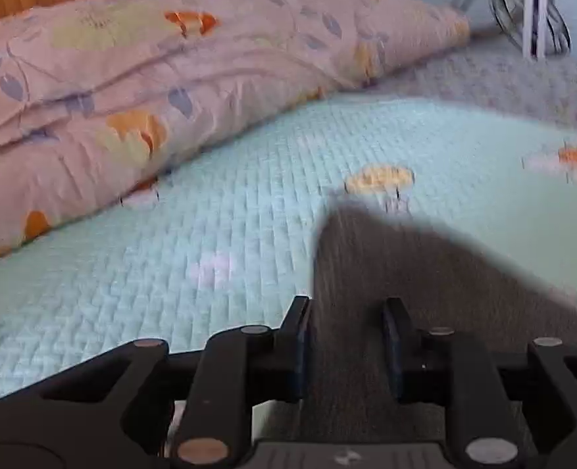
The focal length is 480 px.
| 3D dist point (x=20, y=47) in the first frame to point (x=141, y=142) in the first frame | 31.4 centimeters |
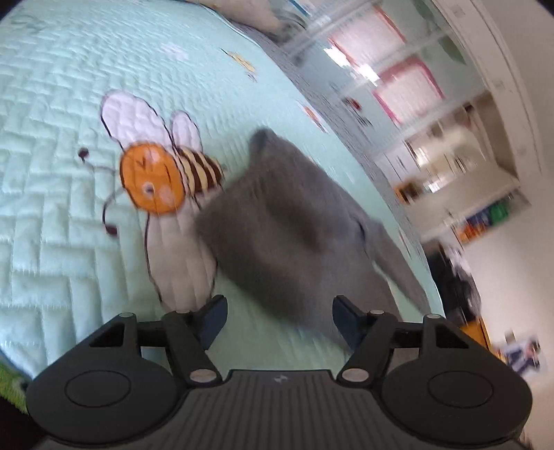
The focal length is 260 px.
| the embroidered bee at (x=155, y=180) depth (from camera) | 15.5 centimeters |
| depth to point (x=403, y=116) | 212.0 centimeters |
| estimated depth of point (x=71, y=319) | 7.9 centimeters |
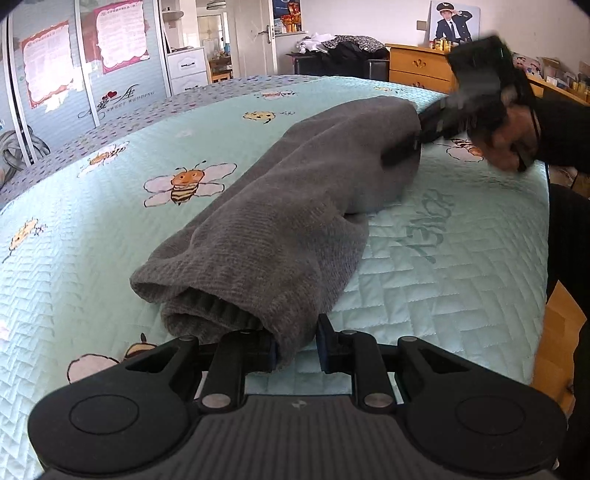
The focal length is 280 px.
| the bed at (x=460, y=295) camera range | 18.1 centimeters |
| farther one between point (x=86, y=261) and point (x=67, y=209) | Point (x=67, y=209) |
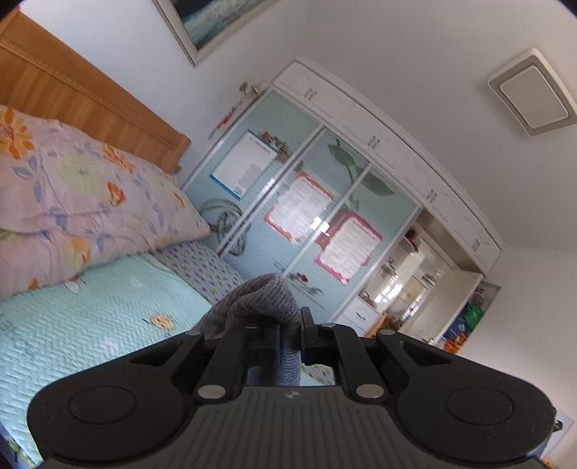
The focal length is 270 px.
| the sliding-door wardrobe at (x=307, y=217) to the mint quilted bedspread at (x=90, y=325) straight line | 235.0 centimeters |
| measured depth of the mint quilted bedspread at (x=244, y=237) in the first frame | 52.3 centimeters |
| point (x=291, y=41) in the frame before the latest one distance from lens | 224.5 centimeters |
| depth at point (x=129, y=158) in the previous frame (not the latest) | 48.7 centimeters |
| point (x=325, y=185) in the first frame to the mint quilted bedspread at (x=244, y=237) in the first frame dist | 14.5 centimeters |
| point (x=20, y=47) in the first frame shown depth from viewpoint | 68.9 centimeters |
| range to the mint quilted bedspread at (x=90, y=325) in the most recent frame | 50.7 centimeters |
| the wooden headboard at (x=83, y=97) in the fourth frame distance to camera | 70.3 centimeters |
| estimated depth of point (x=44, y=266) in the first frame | 49.8 centimeters |
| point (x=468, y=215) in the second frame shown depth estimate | 245.8 centimeters |
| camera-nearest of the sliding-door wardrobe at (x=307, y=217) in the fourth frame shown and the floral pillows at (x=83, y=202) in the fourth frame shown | The floral pillows |
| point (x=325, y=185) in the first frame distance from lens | 61.3 centimeters |
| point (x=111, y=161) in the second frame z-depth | 13.1 centimeters |
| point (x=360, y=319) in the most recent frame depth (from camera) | 281.0 centimeters |
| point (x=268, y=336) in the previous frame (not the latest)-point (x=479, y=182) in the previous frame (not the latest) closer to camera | Point (x=268, y=336) in the previous frame (not the latest) |
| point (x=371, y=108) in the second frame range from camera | 214.4 centimeters |
